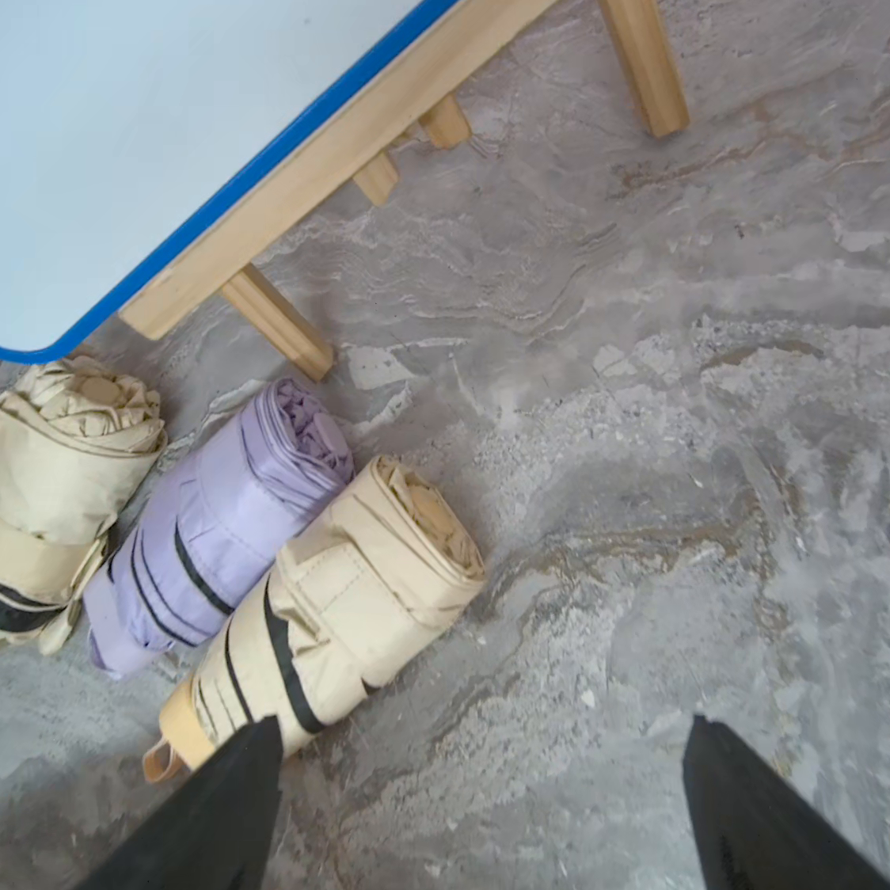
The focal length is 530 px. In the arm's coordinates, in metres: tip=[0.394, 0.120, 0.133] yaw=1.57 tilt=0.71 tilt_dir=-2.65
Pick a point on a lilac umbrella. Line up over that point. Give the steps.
Lilac umbrella: at (267, 472)
Spot straight below the gripper: (606, 636)
Gap right in the image ~ -0.126 m
Gap up in the image ~ 0.059 m
Image right, in the arm's axes = (cos(yaw), sin(yaw)) = (cos(1.57), sin(1.57)) = (0.001, 1.000)
Image up, in the arm's axes = (-sin(yaw), cos(yaw)) = (-1.000, 0.001)
Move = gap right * image right + gap up * image up = -0.126 * (0.001, 1.000) + 0.059 * (-1.000, 0.001) = (-0.059, -0.126) m
New position = tip + move = (0.394, 0.120) + (-0.059, -0.126) = (0.335, -0.006) m
Length of the move = sqrt((-0.059)**2 + (-0.126)**2) = 0.139 m
Lined up before moving (within 0.02 m)? 0.139 >= 0.02, so no
